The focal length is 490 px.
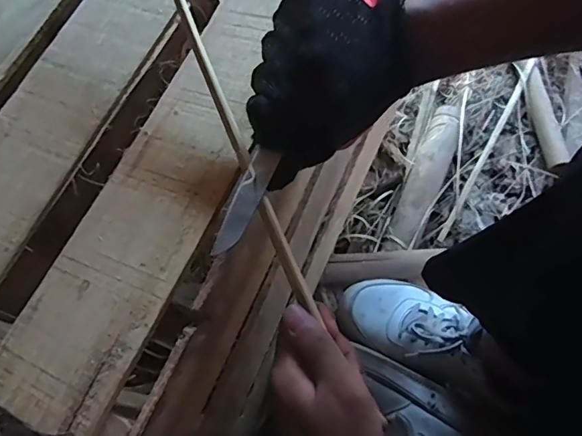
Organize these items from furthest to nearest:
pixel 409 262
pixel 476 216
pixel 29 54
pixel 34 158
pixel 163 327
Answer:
pixel 476 216 → pixel 409 262 → pixel 29 54 → pixel 34 158 → pixel 163 327

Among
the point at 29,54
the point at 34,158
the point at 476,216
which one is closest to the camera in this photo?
the point at 34,158

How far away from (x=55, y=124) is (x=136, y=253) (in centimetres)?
13.9

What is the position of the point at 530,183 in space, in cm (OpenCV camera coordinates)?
(38.1, -5.5, 79.6)

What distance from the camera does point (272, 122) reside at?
1.030ft

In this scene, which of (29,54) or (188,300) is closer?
(188,300)

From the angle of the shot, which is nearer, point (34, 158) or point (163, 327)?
point (163, 327)

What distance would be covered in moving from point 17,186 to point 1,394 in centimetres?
15.2

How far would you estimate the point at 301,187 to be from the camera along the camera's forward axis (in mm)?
425

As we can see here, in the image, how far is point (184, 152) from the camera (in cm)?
36.0

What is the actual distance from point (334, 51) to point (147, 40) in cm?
18.9

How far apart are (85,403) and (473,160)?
28.09 inches

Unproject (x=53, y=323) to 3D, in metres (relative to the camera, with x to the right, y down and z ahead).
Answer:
(-0.155, 0.069, 0.315)

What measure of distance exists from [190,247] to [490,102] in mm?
702

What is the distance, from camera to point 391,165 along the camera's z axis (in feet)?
2.576

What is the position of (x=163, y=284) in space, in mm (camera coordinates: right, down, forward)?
(-83, 43, 317)

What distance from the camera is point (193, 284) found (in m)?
0.315

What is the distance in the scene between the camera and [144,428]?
29.0cm

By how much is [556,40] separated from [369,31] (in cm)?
12.1

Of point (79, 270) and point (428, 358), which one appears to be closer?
point (79, 270)

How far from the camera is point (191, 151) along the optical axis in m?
0.360

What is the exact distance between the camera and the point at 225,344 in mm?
374

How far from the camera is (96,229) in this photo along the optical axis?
0.341 m
